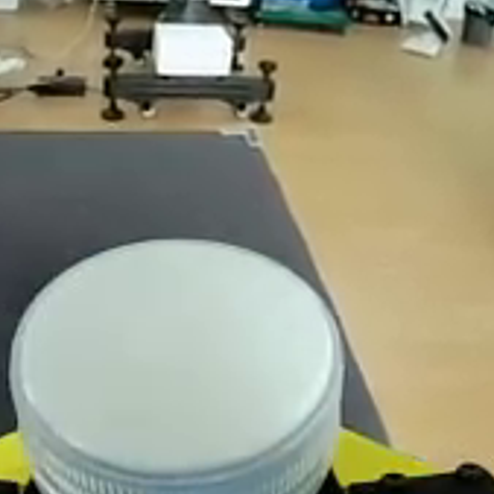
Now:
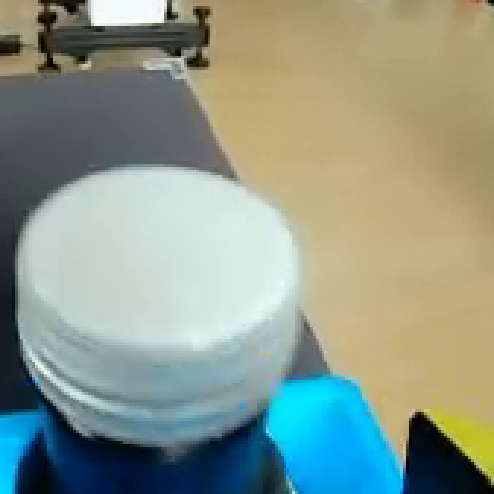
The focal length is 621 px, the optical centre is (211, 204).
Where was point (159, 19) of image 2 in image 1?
[224, 70]
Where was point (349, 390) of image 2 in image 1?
hidden
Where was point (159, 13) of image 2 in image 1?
[225, 64]
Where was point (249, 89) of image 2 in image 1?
[312, 146]
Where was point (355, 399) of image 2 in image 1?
out of view
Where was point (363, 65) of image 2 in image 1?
[424, 127]
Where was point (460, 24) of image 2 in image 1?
out of view
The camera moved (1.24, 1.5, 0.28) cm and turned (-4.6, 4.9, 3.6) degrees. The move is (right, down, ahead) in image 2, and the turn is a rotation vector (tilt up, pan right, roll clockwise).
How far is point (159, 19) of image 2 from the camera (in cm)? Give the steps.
Match in image 1: (224, 70)
Lens distortion: too large to triangulate
Depth ~ 237.5 cm
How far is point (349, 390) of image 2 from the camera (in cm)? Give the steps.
Match in image 1: hidden, so can't triangulate
Depth ~ 22.2 cm
